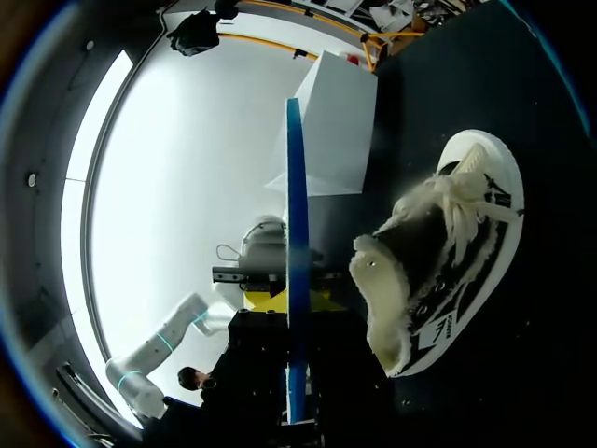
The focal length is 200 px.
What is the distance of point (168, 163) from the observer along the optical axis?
127.2 centimetres

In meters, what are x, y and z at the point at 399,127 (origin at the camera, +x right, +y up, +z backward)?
(0.164, 0.155, -0.269)

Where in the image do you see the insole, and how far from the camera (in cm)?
(294, 233), 8.0 cm

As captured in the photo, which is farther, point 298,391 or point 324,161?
point 324,161

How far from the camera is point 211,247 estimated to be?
144.4 cm

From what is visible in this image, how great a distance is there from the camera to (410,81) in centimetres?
23.9

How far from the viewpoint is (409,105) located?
9.63 inches

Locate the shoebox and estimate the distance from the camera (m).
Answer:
(339,121), 0.323 m

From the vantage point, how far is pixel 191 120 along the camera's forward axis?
50.23 inches

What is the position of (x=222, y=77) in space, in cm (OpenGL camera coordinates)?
(-67.3, 124.7, -127.9)

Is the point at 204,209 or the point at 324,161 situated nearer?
the point at 324,161

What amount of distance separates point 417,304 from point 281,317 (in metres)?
0.08

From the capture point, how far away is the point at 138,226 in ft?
4.09

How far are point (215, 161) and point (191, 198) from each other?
1.120 ft

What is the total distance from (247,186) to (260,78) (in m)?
0.97

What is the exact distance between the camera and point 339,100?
319 mm

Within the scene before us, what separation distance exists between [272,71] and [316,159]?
164.5 cm

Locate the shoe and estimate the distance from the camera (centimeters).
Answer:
(448, 252), 9.4 centimeters

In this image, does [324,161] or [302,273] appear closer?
[302,273]

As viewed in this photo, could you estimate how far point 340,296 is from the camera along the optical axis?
1.120 feet
